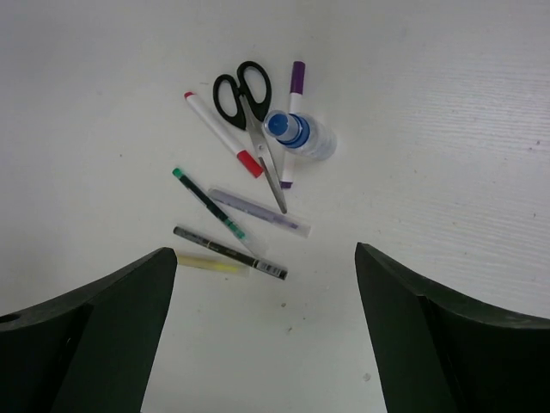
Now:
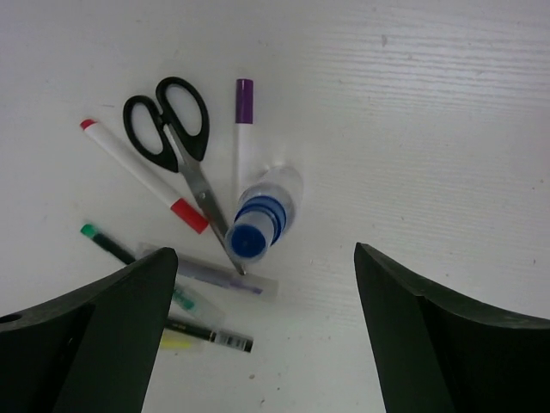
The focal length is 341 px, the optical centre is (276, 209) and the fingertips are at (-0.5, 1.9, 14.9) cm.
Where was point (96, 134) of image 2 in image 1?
[193, 101]
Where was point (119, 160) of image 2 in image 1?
[206, 119]
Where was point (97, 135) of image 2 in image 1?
[194, 102]
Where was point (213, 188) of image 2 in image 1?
[269, 143]
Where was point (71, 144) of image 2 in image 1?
[175, 111]
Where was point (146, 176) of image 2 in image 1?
[223, 132]
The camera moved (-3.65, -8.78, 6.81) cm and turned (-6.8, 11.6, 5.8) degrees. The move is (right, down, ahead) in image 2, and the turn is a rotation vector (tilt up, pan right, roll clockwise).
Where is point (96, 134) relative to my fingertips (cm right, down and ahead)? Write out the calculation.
In image 1: (193, 101)
Lens distortion: small
With the camera's turn undone = (193, 101) rotated by (6.8, -11.6, -5.8) degrees = (94, 58)
Shift in y = 58 - 134 = -76 px
Pixels from centre = 58 - 209 = -151 px
Depth = (focal length * move down - pixels from centre * move ahead) / shift = (341 * (-8.78) - (-151) * 6.81) / (-76) = (-2993.98 - (-1028.31)) / (-76) = -1965.67 / (-76) = 25.9 cm
Right of the camera ≈ -13.9 cm
Down from the camera ≈ -5.7 cm
Offset = (right, down, depth) - fingertips = (-13.9, -5.7, 25.9) - (-0.5, 1.9, 14.9) = (-13.4, -7.6, 11.0) cm
Between the fingers? no
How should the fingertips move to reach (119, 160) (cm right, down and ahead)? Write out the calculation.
In image 1: (206, 119)
Lens distortion: small
With the camera's turn undone = (206, 119) rotated by (6.8, -11.6, -5.8) degrees = (113, 78)
Shift in y = 78 - 160 = -82 px
Pixels from centre = 78 - 209 = -131 px
Depth = (focal length * move down - pixels from centre * move ahead) / shift = (341 * (-8.78) - (-131) * 6.81) / (-82) = (-2993.98 - (-892.11)) / (-82) = -2101.87 / (-82) = 25.6 cm
Right of the camera = (x - centre x) * depth / focal length = (119 - 276) * 25.6 / 341 = -11.8 cm
Down from the camera = (y - centre y) * depth / focal length = (160 - 209) * 25.6 / 341 = -3.7 cm
Offset = (right, down, depth) - fingertips = (-11.8, -3.7, 25.6) - (-0.5, 1.9, 14.9) = (-11.3, -5.6, 10.7) cm
Between the fingers? no
